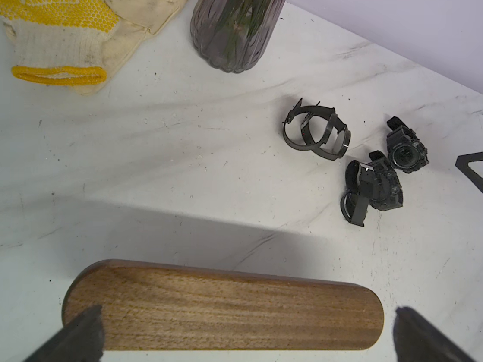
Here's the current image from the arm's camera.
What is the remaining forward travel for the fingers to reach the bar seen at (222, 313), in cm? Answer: 7.6 cm
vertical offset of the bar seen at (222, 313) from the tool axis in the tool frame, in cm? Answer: down: 9.5 cm
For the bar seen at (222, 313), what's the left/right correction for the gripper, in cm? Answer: left: 2.0 cm
